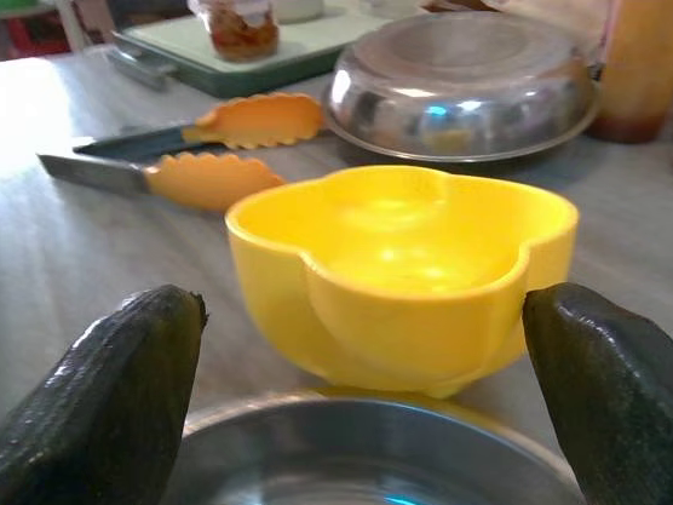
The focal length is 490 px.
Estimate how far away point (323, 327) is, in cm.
13.1
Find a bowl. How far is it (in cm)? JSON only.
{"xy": [444, 85], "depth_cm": 27.2}
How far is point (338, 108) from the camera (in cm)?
31.7
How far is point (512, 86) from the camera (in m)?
0.267
